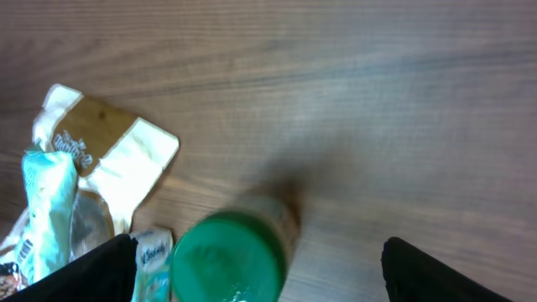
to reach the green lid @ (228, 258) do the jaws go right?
No.
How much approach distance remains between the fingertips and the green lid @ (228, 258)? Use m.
0.036 meters.
